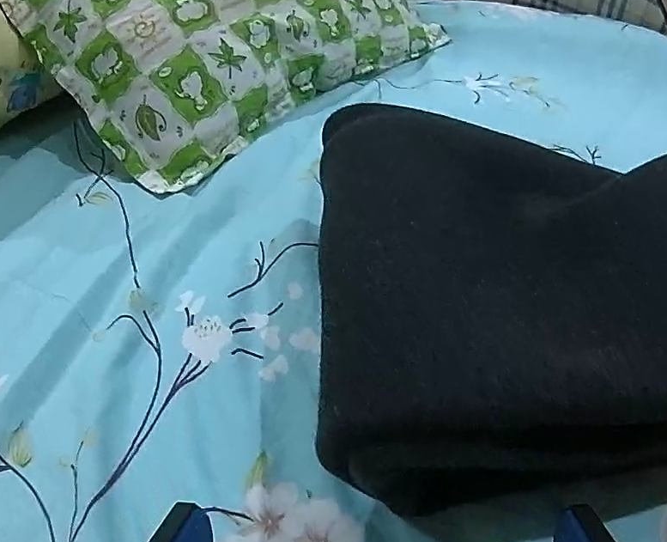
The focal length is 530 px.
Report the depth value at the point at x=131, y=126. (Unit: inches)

approximately 12.1 in

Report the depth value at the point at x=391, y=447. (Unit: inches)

approximately 4.6 in

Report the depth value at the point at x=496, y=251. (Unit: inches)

approximately 6.3 in

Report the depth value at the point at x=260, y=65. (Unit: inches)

approximately 13.6 in

